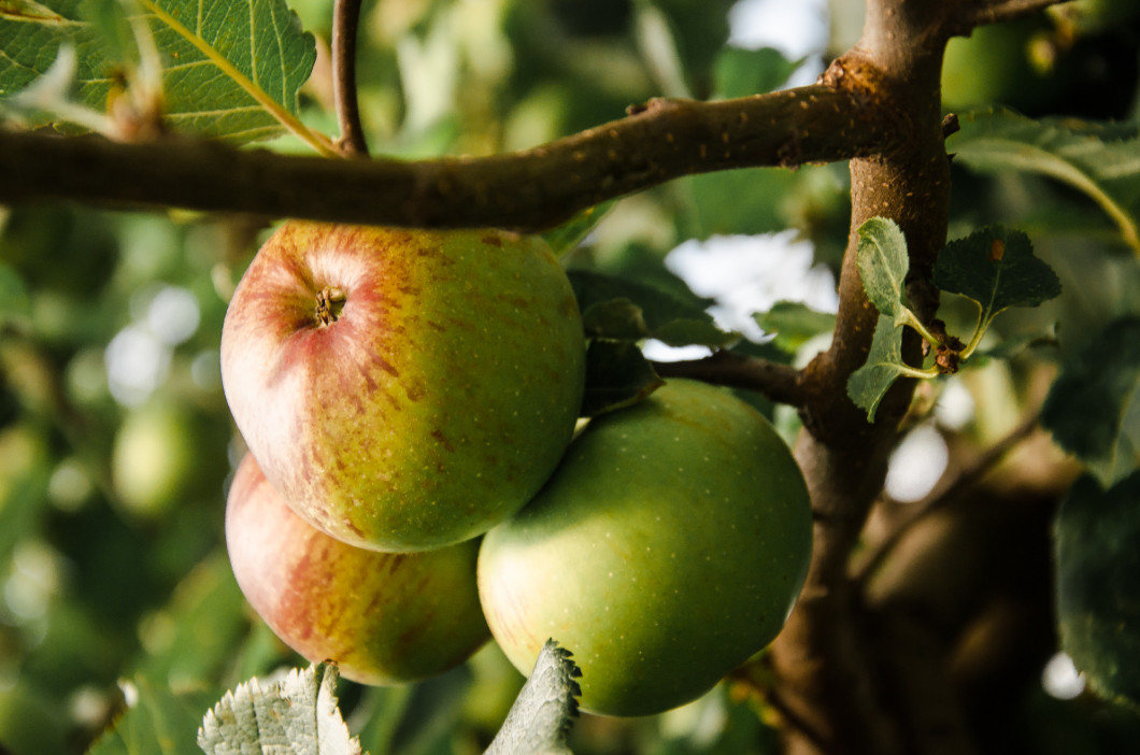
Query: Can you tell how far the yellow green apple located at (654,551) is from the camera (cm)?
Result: About 23.5 cm
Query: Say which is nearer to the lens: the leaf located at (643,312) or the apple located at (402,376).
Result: The apple
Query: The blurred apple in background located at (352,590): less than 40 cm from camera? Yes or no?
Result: Yes
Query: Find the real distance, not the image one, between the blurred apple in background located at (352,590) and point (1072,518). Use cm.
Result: About 18.1 cm
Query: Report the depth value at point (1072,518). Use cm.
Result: About 30.9 cm
